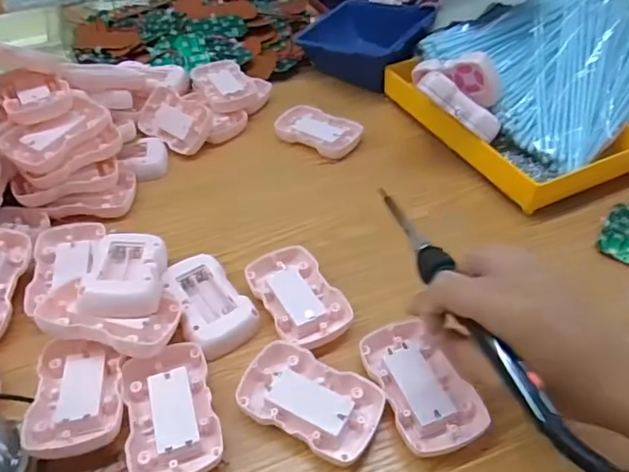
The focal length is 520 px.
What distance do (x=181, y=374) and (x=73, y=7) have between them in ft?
2.322

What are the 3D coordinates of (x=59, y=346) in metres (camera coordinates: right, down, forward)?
(-0.174, 0.075, 0.356)

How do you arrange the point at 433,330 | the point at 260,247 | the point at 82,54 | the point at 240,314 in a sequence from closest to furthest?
the point at 433,330 → the point at 240,314 → the point at 260,247 → the point at 82,54

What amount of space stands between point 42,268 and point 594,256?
0.444m

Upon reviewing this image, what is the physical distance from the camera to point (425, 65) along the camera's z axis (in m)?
0.513

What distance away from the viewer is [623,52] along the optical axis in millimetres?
500

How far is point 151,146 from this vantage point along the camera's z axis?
521 mm

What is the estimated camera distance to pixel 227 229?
46.7 centimetres

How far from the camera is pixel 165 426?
31.9 cm

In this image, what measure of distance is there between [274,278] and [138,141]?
9.06 inches

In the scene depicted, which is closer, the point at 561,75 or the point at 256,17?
the point at 561,75

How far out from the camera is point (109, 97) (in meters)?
0.529

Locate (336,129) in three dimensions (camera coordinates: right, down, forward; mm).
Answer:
(23, -111, 541)

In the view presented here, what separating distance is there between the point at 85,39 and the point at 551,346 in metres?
0.678

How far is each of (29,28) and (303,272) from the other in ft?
1.859

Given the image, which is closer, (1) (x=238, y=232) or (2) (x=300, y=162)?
(1) (x=238, y=232)

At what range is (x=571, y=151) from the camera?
18.42 inches

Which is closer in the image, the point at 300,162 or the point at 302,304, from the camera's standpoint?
the point at 302,304

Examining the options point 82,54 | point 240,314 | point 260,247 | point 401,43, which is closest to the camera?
point 240,314

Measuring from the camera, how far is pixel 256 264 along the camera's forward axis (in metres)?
0.411

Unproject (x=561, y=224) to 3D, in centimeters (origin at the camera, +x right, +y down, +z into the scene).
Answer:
(21.7, -1.0, 45.6)

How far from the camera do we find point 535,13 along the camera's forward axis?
535mm

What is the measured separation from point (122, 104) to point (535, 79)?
0.422 m
